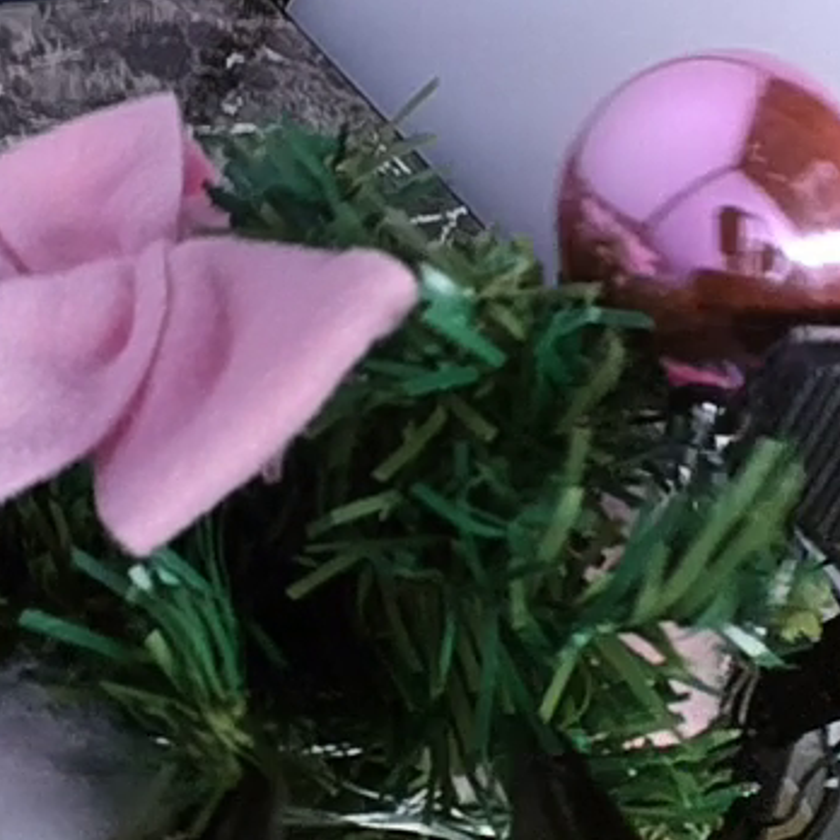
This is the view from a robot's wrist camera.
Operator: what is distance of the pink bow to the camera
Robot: 10 cm
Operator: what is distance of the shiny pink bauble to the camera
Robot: 9 cm
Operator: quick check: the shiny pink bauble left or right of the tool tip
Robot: right
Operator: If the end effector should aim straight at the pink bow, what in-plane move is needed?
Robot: left by 4 cm, then up by 4 cm
